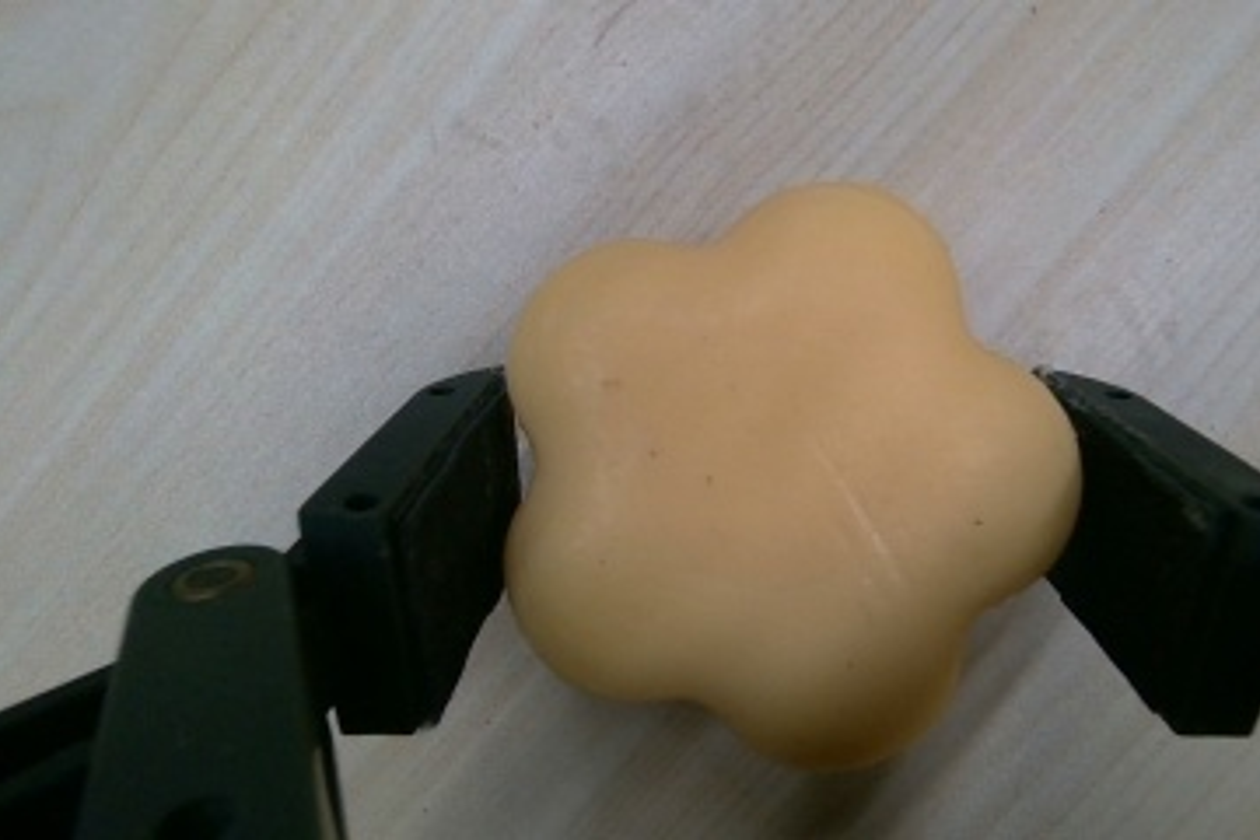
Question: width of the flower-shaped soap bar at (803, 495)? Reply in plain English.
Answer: The flower-shaped soap bar at (803, 495) is roughly 5.5 cm across.

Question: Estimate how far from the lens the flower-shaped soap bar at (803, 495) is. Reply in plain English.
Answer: Along the camera's viewing axis, the flower-shaped soap bar at (803, 495) is 7.3 cm out.

